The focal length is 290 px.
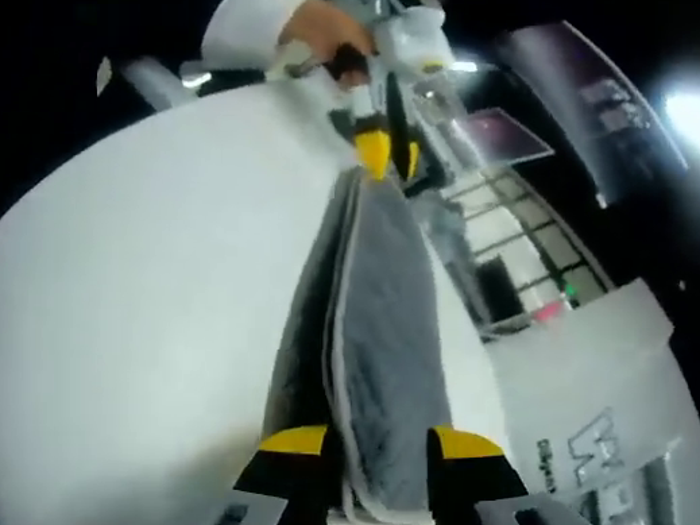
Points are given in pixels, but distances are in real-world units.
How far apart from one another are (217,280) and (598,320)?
3287 millimetres

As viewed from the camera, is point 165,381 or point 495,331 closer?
point 165,381

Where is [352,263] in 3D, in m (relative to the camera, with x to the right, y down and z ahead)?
(0.002, 0.001, 0.192)

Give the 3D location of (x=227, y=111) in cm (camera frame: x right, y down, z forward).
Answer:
(-9.0, -11.1, 17.4)

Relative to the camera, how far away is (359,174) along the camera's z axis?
0.301 meters

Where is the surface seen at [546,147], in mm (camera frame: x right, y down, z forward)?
(436, -280, 505)

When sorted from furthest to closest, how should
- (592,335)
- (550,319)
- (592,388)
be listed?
(550,319), (592,335), (592,388)

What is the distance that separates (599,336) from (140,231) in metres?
3.268

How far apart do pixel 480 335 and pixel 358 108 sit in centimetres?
290.5

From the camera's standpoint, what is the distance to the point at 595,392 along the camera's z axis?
5.707ft

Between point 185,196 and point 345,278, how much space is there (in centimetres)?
10.5

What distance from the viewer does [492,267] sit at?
3619 millimetres

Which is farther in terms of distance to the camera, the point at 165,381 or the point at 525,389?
the point at 525,389

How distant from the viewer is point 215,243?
12.4 centimetres

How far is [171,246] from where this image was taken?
0.102 m

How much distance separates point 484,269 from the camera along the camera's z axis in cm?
363.3

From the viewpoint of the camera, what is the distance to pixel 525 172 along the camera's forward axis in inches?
181.86

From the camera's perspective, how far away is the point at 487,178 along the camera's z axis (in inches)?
200.15

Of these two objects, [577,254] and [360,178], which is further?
[577,254]

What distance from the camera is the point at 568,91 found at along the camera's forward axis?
1.568 feet

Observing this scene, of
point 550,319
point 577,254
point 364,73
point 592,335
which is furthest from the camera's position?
point 577,254

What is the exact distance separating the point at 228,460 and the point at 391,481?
0.247ft

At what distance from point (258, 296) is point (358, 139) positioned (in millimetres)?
192
